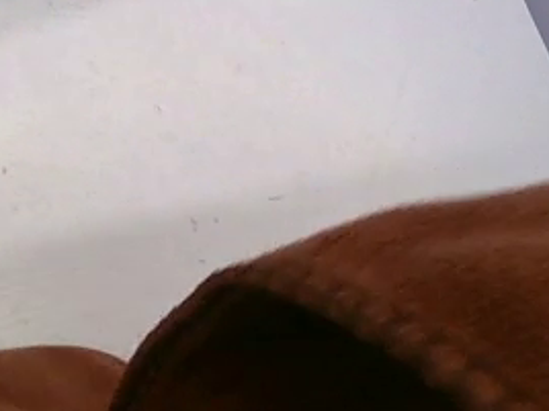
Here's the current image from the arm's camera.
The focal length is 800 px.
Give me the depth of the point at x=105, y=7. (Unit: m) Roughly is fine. 0.43 m
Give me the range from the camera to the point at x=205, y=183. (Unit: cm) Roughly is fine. 43 cm
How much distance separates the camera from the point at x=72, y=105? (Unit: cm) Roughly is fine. 39 cm
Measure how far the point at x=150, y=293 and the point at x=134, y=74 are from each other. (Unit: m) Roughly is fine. 0.12 m
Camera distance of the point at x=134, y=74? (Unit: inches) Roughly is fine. 17 in
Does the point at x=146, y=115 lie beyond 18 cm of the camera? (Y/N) Y
